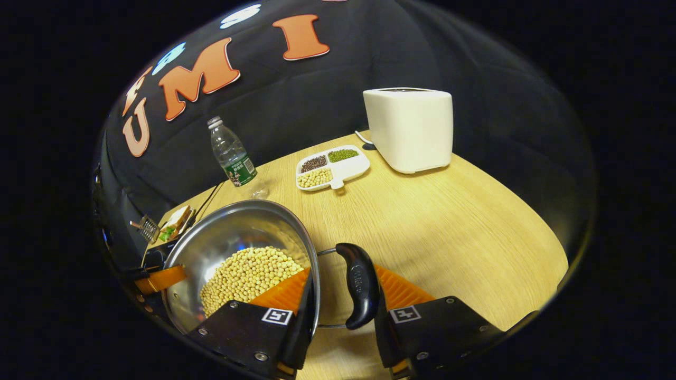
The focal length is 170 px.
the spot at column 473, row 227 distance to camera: 167 mm
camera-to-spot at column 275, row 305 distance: 72 mm
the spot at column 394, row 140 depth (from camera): 246 mm
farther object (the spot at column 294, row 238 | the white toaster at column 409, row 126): The white toaster at column 409, row 126
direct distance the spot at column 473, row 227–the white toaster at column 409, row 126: 187 mm
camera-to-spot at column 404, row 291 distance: 86 mm
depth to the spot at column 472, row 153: 545 mm
